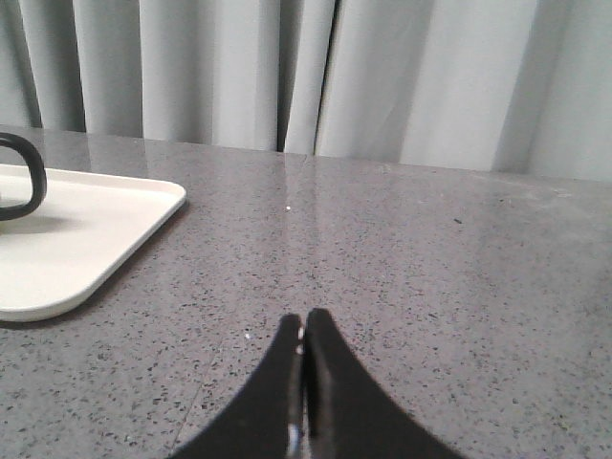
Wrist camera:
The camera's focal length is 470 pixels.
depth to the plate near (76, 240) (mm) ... 355
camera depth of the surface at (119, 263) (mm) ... 314
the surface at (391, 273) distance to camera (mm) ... 348
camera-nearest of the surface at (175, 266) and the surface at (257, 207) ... surface at (175, 266)
